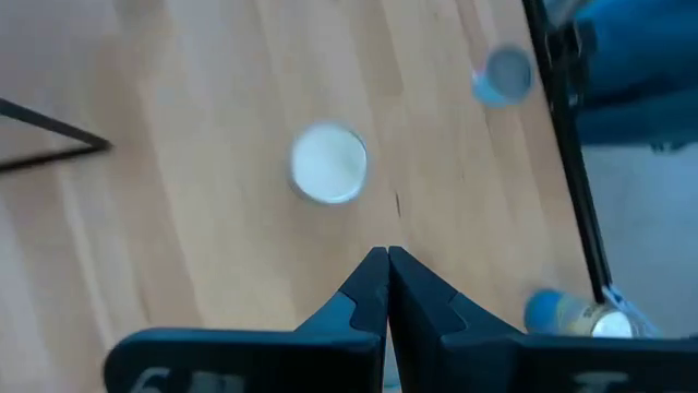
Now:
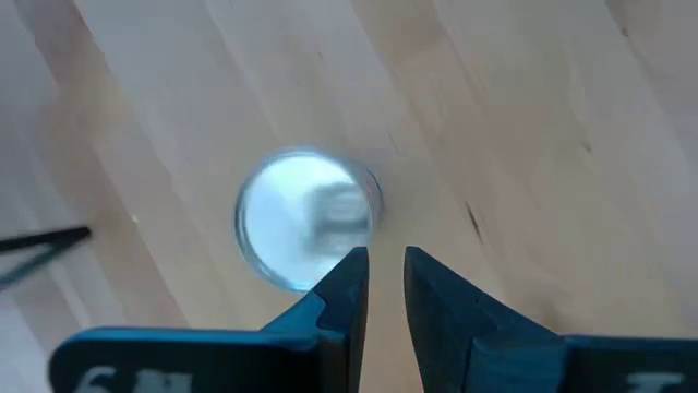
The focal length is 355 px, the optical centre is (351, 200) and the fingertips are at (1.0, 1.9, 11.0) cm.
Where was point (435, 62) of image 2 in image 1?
[396, 104]
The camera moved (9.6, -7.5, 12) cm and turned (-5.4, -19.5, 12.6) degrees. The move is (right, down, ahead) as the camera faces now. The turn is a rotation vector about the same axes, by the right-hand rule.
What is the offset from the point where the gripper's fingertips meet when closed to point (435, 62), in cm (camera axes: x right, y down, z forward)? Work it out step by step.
Same point in image 1: (396, 104)
Lens distortion: small
With the camera's turn undone = (396, 104) rotated by (5.4, 19.5, -12.6) degrees = (502, 32)
Disparity in x = 502 - 435 = 67 px
Pixels from centre = 502 - 351 = 151 px
Depth = (focal length × move right - pixels from centre × move ahead) / disparity = (355 × 9.6 - 151 × 12) / 67 = (3408 - 1812) / 67 = 1596 / 67 = 23.8 cm
Right of the camera = (x - centre x) × depth / focal length = (435 - 351) × 23.8 / 355 = 5.6 cm
Down from the camera = (y - centre y) × depth / focal length = (62 - 200) × 23.8 / 355 = -9.3 cm
Offset = (right, down, depth) - fingertips = (5.6, -9.3, 23.8) - (1.0, 1.9, 11.0) = (4.6, -11.2, 12.8) cm
Is that point where the fingertips would close? no
